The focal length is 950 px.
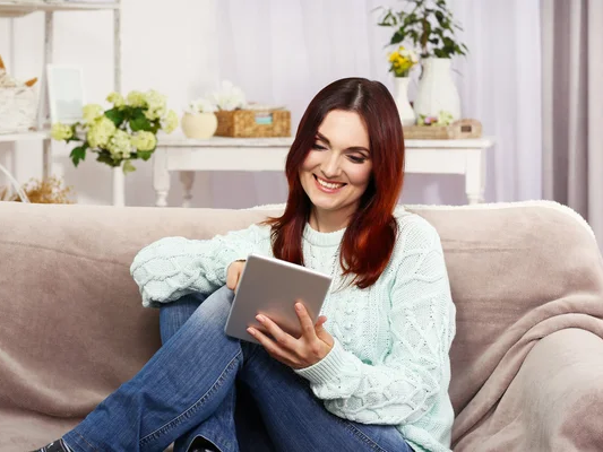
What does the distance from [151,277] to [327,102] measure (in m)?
0.46

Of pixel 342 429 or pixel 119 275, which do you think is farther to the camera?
pixel 119 275

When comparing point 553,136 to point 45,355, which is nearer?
point 45,355

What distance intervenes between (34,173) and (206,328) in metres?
2.63

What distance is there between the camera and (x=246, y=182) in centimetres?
435

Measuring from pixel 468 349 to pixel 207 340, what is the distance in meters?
0.58

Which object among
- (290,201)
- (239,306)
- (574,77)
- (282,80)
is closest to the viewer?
(239,306)

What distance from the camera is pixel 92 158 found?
4224mm

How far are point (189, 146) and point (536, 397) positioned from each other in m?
2.25

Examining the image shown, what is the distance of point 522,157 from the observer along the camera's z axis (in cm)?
402

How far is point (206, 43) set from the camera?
430 centimetres

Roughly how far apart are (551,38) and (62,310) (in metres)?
2.37

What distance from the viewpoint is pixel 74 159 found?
3.56 m

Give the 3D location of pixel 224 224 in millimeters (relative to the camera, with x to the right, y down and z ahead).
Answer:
(-164, -4, 2024)

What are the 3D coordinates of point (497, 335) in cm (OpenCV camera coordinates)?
(39, 22, 190)

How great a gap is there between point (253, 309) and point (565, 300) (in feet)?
2.20

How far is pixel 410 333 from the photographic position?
1620 millimetres

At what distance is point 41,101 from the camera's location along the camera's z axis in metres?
3.75

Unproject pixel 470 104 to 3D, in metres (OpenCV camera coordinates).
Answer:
(0.71, -0.51, 4.02)

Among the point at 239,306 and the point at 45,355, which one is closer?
the point at 239,306

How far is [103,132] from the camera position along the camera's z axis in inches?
136

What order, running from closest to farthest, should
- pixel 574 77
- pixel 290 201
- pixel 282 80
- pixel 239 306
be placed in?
1. pixel 239 306
2. pixel 290 201
3. pixel 574 77
4. pixel 282 80

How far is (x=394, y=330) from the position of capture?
165 centimetres
